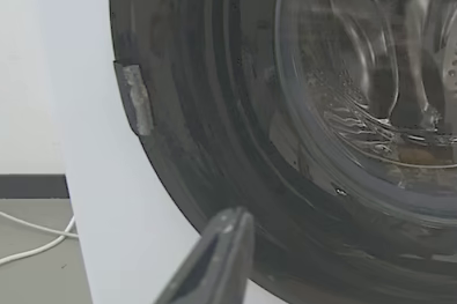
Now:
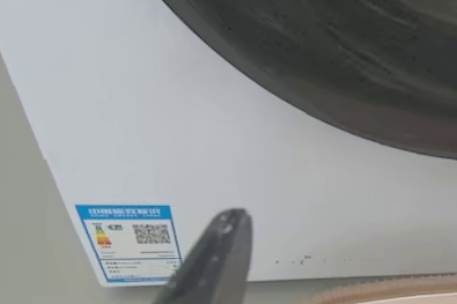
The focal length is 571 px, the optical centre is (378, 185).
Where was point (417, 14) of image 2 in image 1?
[376, 236]
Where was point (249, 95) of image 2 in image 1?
[259, 296]
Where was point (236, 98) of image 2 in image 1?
[249, 298]
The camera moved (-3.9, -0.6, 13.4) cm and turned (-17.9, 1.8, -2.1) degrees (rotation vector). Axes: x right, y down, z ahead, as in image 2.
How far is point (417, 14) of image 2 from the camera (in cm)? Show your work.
Match in image 1: (376, 236)
Lens distortion: small
Without the rotation = (376, 236) rotated by (17.9, -1.8, 2.1) degrees = (359, 55)
Parallax in x = 359 − 417 = -58 px
Pixels from centre = 359 − 378 = -19 px
Depth = (focal length × move right − pixels from centre × move ahead) ÷ parallax = (571 × (-3.9) − (-19) × 13.4) ÷ (-58) = (-2226.9 − (-254.6)) ÷ (-58) = -1972.3 ÷ (-58) = 34.0 cm
